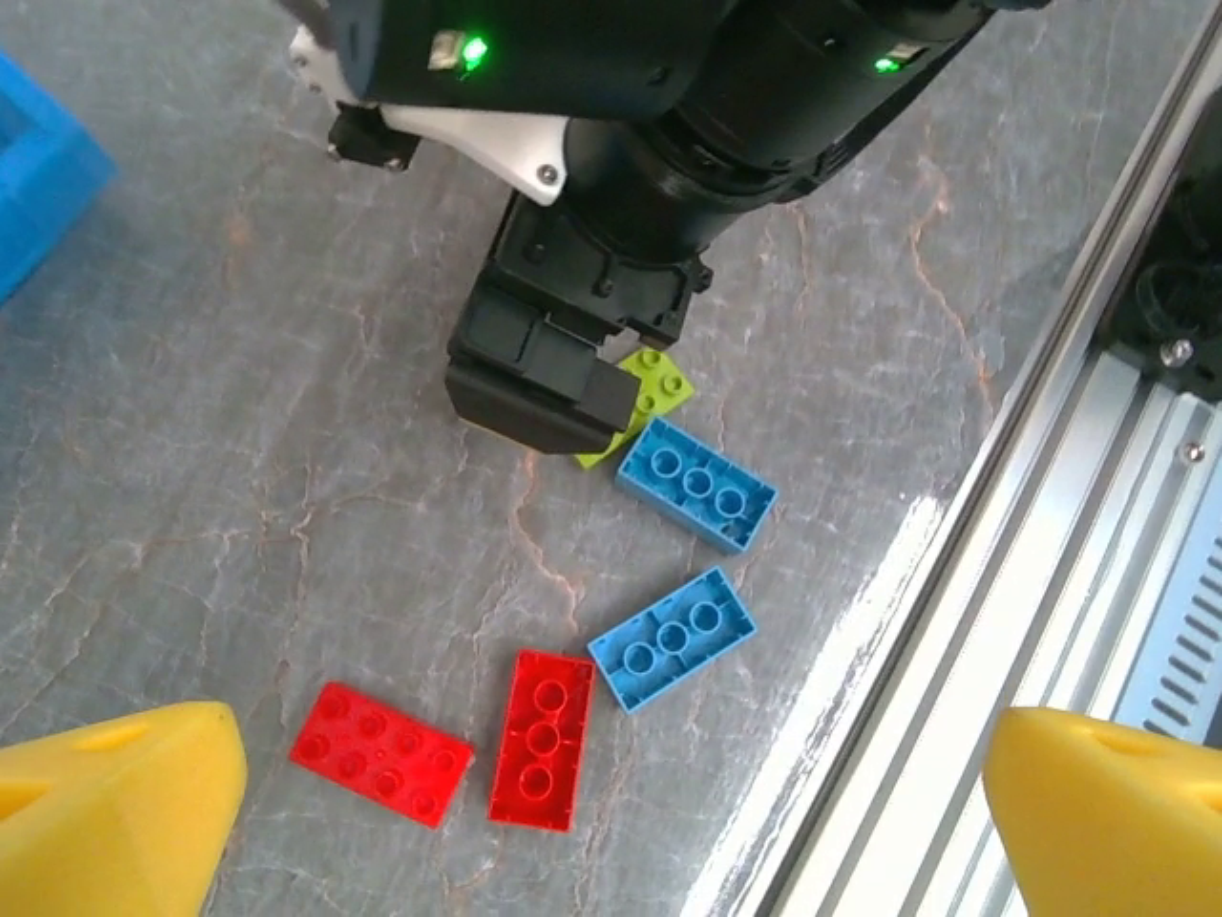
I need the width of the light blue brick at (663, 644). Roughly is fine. Approximately 3 centimeters.
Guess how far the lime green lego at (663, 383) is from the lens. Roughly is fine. Approximately 34 centimeters.
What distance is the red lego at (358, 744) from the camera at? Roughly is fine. Approximately 29 centimeters.
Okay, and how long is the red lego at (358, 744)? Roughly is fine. Approximately 6 centimeters.
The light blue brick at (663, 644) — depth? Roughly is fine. Approximately 31 centimeters.
